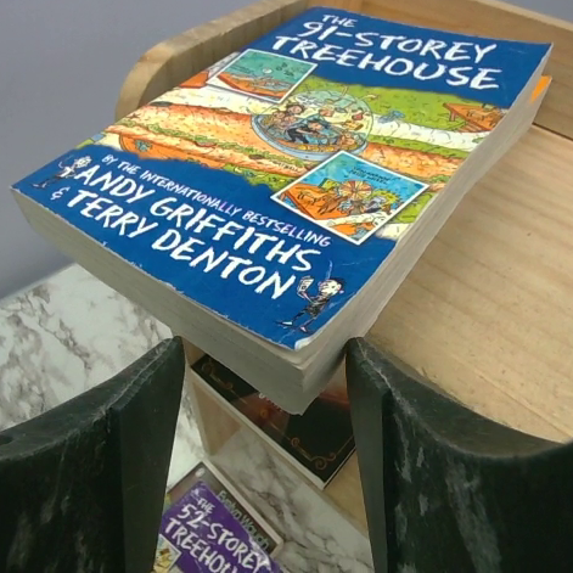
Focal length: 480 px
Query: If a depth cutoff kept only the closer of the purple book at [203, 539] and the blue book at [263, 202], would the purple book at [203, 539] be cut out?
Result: yes
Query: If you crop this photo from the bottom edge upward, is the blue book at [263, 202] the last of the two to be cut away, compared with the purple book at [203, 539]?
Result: yes
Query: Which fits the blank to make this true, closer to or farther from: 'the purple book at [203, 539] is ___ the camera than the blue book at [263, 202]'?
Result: farther from
